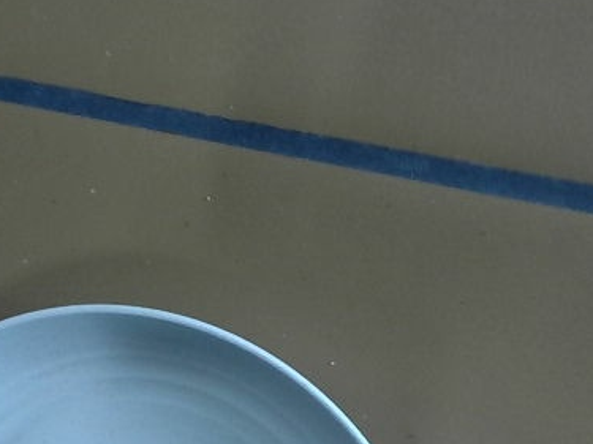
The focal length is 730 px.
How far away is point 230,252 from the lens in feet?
0.894

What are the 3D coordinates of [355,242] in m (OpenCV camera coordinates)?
(0.021, 0.007, 0.265)

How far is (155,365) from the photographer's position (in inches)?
10.47

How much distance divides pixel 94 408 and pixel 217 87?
0.128 metres

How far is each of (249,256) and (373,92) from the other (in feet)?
0.247

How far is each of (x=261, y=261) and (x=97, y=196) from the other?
6.8cm

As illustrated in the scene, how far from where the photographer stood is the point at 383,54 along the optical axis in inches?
10.27

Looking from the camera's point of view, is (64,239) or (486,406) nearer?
(486,406)

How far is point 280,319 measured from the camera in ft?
0.887

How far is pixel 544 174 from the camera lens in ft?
0.832

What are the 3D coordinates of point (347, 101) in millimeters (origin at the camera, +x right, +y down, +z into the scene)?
(18, -43, 263)

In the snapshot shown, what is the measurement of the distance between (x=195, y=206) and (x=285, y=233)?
0.116 ft

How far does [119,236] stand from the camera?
10.98 inches

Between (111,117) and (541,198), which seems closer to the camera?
(541,198)

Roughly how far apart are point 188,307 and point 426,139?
0.107m

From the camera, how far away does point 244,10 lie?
0.268 metres

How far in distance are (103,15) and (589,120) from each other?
0.180 metres

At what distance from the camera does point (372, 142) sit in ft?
0.861

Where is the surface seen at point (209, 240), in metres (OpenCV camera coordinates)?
(-0.032, 0.007, 0.273)

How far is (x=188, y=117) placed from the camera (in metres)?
0.273

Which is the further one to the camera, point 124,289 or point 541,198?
point 124,289
